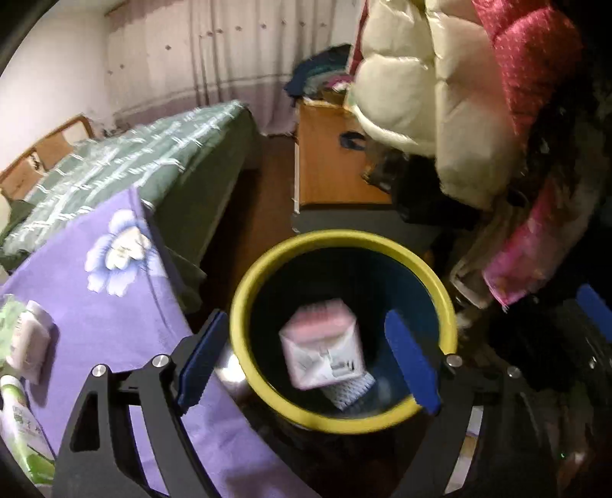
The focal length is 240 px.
The distance from the camera to point x=256, y=275 comes out to 24.8 centimetres.
For point x=204, y=205 versus point x=352, y=258, the deeper object is point x=204, y=205.
Point x=248, y=210 is at a depth of 155.2 centimetres.
Point x=329, y=106 is at a depth of 138.8 centimetres.
The distance from the camera to point x=489, y=313 comes out to 26.4 centimetres.
The depth of point x=429, y=297 is 24.0 centimetres.
Going straight from point x=352, y=258 to point x=429, y=297 covers 11.1 centimetres.
The actual distance between point x=489, y=313 and point x=256, y=275 is close to 33.8 centimetres.
